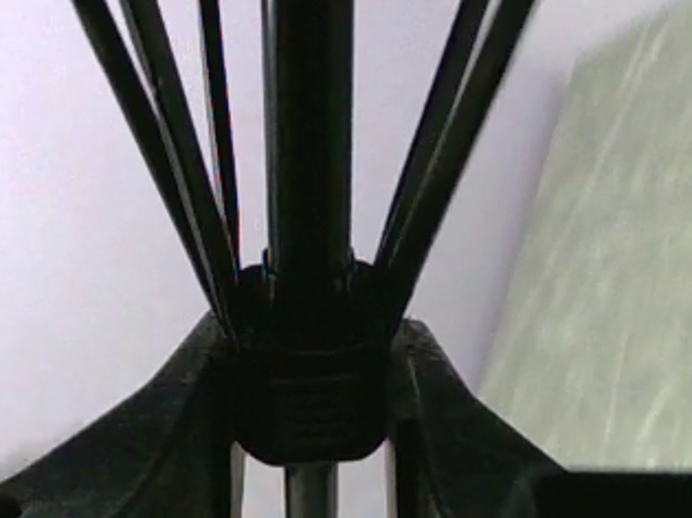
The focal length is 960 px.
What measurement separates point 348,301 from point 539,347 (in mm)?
659

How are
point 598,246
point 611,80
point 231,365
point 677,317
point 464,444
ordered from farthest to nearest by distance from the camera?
point 611,80 → point 598,246 → point 677,317 → point 231,365 → point 464,444

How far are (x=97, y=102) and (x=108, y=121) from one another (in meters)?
0.018

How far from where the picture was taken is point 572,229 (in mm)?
802

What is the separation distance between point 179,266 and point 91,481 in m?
0.690

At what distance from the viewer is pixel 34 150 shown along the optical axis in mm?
739

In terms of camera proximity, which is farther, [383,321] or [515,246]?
[515,246]

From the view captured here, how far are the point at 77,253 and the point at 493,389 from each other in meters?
0.357

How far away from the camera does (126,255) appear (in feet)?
2.464

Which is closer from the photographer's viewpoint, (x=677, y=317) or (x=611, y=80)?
(x=677, y=317)

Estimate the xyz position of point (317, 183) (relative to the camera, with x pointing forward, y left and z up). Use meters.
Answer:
(0.121, 0.004, 0.010)

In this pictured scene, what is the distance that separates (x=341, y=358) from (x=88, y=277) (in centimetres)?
63.8

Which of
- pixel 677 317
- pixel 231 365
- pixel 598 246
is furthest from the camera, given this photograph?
pixel 598 246

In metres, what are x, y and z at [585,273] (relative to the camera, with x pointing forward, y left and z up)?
(0.752, -0.190, -0.011)

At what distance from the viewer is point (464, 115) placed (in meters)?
0.117

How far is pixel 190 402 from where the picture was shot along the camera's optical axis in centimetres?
10.6

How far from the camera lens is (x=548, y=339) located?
760mm

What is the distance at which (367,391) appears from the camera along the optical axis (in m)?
0.131

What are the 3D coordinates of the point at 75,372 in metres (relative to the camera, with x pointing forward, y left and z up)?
(0.719, 0.202, -0.084)

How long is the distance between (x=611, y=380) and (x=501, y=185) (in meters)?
0.293

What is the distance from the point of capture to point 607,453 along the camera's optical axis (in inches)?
24.81

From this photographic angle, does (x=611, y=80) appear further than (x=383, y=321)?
Yes

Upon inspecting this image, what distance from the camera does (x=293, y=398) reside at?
0.427 feet
